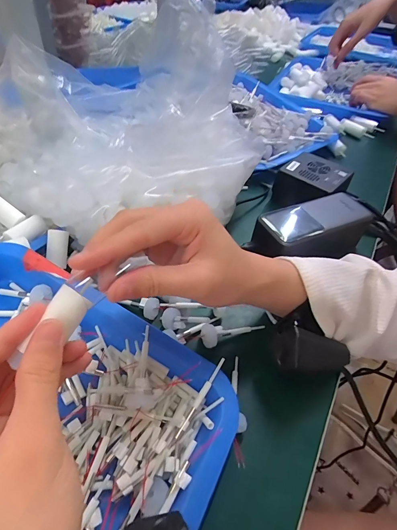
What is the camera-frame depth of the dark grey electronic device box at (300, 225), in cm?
35.7
